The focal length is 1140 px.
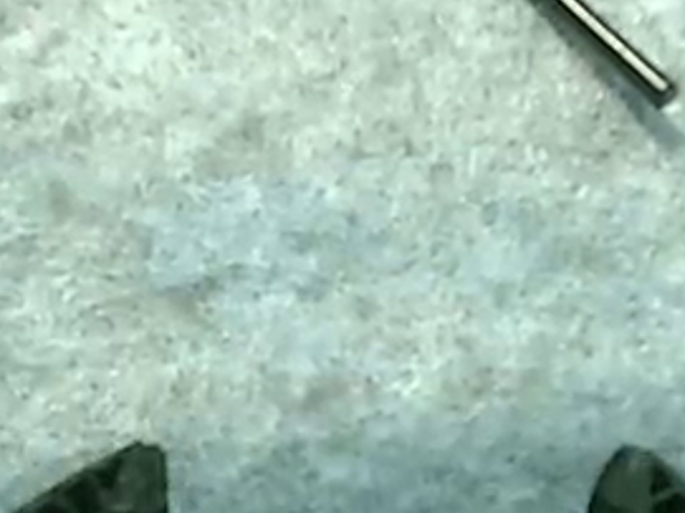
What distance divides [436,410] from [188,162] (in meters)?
0.044

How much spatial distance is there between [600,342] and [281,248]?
41 millimetres

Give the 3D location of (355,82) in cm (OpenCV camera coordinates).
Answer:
(0.2, -2.3, 14.9)

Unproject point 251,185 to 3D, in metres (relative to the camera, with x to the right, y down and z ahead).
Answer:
(-0.012, -0.009, 0.146)

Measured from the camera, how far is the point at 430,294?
144 mm

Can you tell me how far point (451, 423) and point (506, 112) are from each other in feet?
0.133

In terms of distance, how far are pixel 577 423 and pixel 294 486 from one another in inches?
1.40

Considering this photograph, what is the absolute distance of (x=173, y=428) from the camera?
0.458ft

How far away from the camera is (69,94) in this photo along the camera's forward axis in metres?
0.147

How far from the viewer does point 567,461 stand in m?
0.141

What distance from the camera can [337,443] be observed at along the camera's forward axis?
0.460 ft

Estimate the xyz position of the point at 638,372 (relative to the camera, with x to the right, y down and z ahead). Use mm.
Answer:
(36, 14, 143)

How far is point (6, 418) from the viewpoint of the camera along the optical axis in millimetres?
139

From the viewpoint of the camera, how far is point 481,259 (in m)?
0.145

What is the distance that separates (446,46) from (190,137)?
35 mm

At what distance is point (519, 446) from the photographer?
0.141m

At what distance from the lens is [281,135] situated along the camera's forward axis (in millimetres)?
147

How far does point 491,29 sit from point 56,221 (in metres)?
0.062
